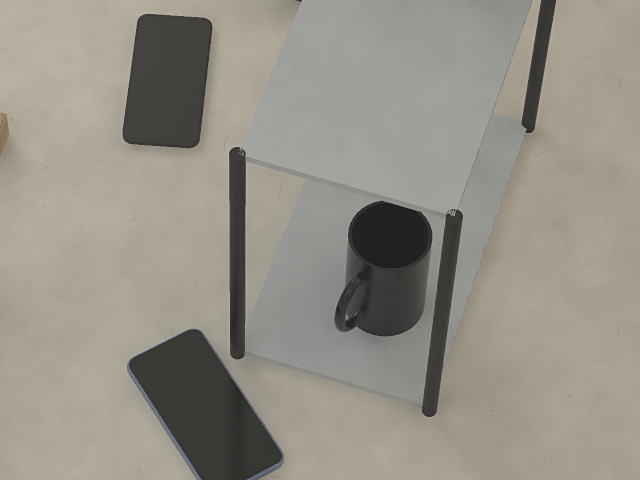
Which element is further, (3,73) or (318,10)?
(3,73)

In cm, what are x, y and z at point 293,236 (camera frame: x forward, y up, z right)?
(239.3, 0.3, -2.5)

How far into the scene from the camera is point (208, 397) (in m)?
2.30

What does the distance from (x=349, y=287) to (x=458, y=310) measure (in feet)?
0.48

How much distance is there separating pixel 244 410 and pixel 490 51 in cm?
40.6

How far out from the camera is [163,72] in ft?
8.17

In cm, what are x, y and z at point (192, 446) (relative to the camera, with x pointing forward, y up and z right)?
(227.2, -18.2, -11.2)

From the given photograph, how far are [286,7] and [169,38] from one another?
0.12 meters

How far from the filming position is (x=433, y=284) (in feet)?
7.77

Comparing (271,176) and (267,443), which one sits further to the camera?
(271,176)

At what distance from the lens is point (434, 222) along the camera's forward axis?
2406mm

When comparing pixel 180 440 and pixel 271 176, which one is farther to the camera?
pixel 271 176

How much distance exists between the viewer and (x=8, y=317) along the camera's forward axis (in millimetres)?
2347

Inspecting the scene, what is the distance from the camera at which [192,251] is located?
2390 millimetres

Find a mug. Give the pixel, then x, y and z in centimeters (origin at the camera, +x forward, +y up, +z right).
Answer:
(380, 288), at (227.0, -4.3, 5.3)

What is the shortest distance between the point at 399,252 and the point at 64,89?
0.38m

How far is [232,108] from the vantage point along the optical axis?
97.59 inches

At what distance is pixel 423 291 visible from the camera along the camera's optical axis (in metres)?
2.31
